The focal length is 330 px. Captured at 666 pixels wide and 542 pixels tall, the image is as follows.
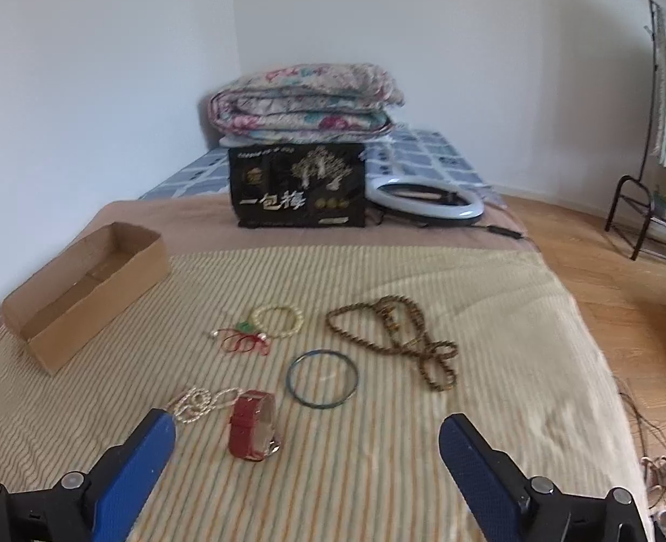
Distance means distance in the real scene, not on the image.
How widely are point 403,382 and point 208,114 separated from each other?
136.6cm

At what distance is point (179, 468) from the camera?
0.220 meters

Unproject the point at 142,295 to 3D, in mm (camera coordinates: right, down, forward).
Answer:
(-274, 28, 423)

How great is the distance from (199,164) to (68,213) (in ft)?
1.881

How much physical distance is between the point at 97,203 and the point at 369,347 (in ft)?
2.583

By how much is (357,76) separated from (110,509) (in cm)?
130.0

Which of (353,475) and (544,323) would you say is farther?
(544,323)

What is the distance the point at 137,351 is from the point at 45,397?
14.3 cm

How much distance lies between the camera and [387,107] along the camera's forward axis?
3.795ft

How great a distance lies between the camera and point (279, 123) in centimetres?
120.5

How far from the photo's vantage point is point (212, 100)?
113.1cm

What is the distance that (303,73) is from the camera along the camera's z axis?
3.613 ft

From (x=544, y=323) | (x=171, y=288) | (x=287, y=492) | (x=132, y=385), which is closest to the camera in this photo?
(x=287, y=492)

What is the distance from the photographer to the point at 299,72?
110.3cm

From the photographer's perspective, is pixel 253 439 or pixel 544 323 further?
pixel 544 323

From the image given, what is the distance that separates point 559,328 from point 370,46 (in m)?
1.590

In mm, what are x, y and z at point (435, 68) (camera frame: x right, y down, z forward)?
(538, -1045, 1415)

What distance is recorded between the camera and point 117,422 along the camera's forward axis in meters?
0.251

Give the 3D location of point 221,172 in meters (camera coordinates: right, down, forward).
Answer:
(-0.338, -0.314, 0.957)

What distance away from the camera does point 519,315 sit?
1.241ft

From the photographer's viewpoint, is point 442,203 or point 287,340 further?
point 442,203

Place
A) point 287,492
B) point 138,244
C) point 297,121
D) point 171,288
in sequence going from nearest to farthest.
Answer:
point 287,492 → point 171,288 → point 138,244 → point 297,121

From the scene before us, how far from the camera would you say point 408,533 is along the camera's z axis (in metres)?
0.181
